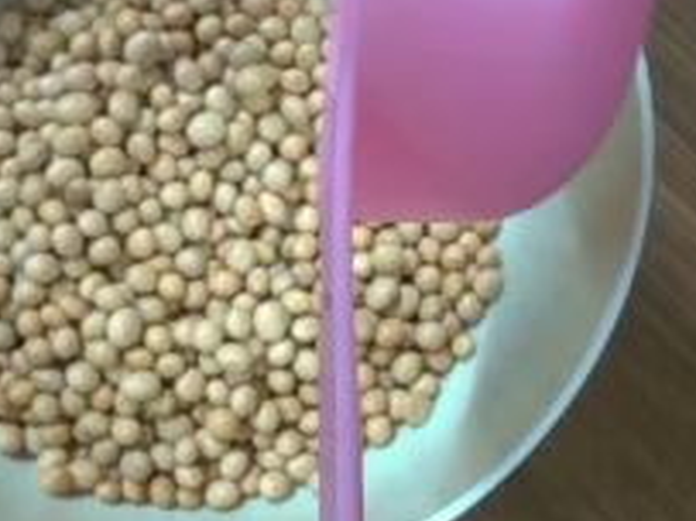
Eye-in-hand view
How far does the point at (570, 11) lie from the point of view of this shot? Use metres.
About 0.114 m
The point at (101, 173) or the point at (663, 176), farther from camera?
The point at (663, 176)
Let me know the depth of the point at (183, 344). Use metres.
About 0.229 m
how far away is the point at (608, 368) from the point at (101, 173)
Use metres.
About 0.137 m
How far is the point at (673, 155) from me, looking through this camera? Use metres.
About 0.300 m
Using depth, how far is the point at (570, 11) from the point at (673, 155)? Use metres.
About 0.197 m
